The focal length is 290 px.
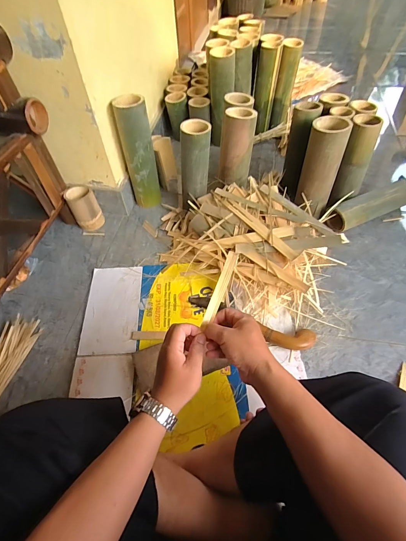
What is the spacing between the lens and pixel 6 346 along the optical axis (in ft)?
2.368

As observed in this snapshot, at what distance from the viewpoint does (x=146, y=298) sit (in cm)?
81.5

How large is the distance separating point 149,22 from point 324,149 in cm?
81.2

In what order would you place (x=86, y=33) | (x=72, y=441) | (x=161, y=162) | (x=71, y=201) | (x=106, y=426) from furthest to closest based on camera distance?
(x=161, y=162)
(x=71, y=201)
(x=86, y=33)
(x=106, y=426)
(x=72, y=441)

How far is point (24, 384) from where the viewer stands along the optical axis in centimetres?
68.1

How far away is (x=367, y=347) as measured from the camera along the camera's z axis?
27.94 inches

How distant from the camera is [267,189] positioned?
0.909 meters

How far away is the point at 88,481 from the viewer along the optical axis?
1.098 feet

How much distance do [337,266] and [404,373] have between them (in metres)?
0.334

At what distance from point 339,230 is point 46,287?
2.981 feet

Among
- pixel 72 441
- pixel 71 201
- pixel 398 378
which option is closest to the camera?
pixel 72 441

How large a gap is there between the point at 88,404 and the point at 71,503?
0.531ft

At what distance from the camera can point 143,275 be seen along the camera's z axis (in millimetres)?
866

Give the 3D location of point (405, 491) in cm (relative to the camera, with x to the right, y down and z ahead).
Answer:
(19.8, 21.8, 27.9)

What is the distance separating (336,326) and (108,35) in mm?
981

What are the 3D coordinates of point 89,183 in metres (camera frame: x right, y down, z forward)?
(-0.371, -0.279, 0.974)

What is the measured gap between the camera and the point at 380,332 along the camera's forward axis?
74.5cm

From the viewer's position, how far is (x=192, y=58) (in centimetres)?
196.8

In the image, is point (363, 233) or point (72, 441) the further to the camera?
point (363, 233)

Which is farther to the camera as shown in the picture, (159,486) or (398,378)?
(398,378)

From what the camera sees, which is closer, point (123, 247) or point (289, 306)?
point (289, 306)

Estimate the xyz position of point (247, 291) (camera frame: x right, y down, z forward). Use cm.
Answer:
(12.0, 5.9, 80.0)

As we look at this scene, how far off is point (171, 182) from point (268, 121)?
513 mm
